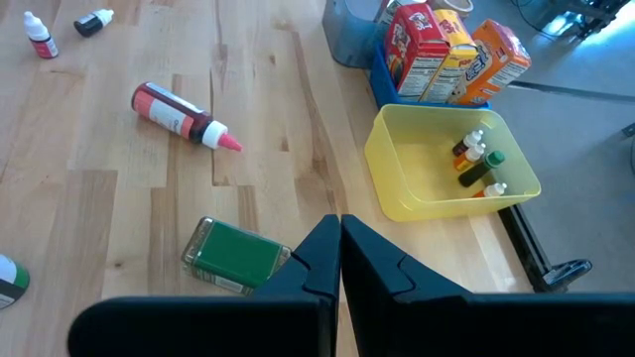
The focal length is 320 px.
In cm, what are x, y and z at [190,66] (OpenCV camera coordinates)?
(-15.5, -13.9, 40.2)

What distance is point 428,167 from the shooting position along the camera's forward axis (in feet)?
1.412

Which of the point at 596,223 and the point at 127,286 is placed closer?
the point at 127,286

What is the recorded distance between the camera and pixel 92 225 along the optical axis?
0.282m

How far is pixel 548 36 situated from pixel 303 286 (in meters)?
2.805

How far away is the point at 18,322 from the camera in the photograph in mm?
235

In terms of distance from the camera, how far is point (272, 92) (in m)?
0.419

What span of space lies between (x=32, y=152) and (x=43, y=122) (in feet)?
0.116

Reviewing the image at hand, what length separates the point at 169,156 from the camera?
0.334 m

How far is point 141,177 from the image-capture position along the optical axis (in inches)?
12.41

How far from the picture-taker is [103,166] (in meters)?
0.310

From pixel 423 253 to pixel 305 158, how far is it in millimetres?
172

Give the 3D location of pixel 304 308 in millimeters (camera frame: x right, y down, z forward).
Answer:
(-1, 14, 35)

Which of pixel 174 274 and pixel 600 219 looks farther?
pixel 600 219

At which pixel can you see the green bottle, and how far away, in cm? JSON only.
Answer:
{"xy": [236, 255], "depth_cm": 26.2}

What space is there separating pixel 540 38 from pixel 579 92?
46.1 cm

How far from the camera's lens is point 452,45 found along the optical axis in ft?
1.179

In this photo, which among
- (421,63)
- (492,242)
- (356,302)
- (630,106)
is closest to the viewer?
(356,302)
